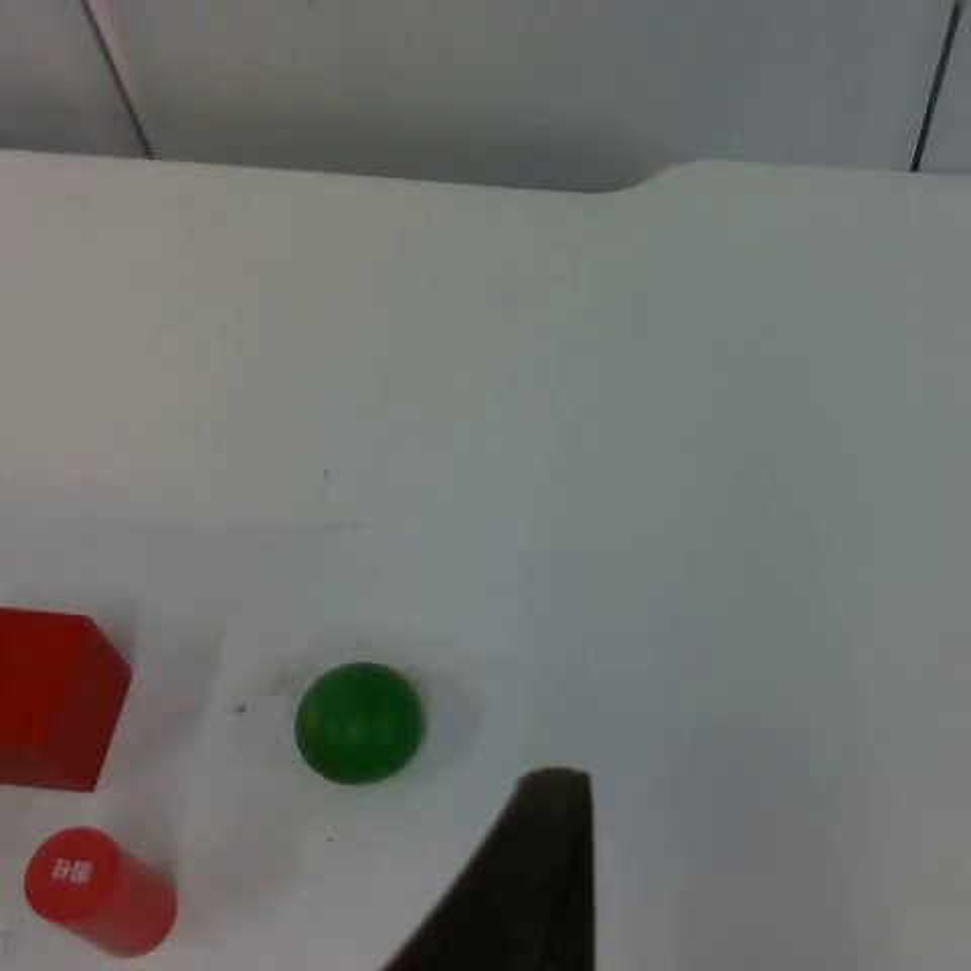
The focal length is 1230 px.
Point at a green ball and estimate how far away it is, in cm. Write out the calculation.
Position in the image: (361, 721)
Opposite edges: (294, 723), (425, 723)
Apparent size = 425 - 294 = 131 px
Physical size ≈ 4.6 cm
Distance = focal length × physical size / apparent size = 1230 × 4.6 / 131 = 43.2 cm
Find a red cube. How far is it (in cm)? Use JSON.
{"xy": [51, 698], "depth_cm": 42.1}
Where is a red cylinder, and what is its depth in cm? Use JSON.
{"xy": [92, 891], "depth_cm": 37.8}
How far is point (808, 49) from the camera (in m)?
0.57
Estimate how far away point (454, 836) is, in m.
0.45
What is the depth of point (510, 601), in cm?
49.9
